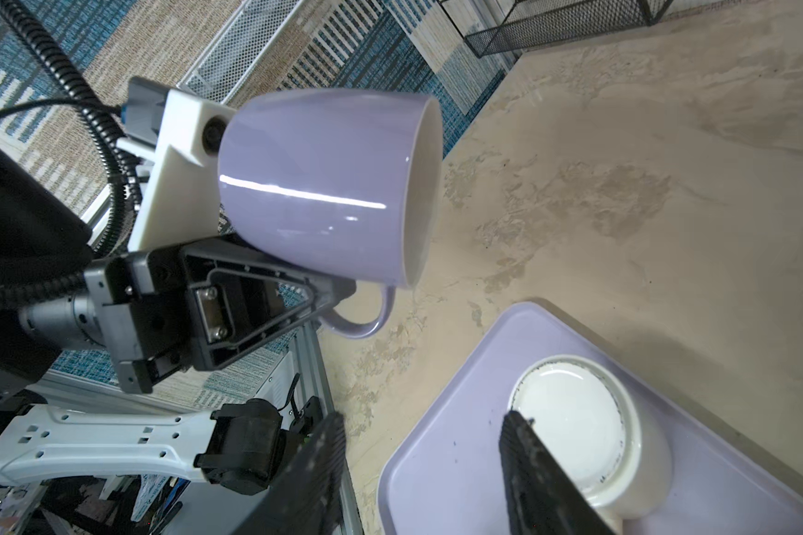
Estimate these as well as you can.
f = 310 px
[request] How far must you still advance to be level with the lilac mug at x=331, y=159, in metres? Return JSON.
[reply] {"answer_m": 0.066}
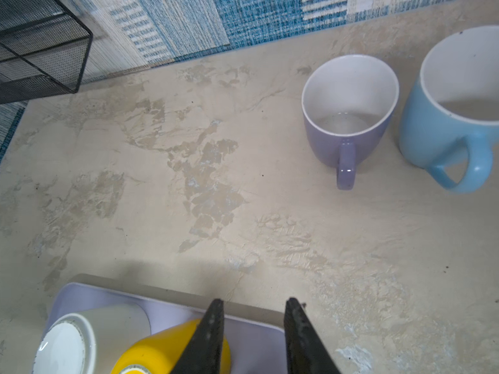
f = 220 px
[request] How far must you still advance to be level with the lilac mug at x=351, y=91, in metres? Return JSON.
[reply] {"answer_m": 0.214}
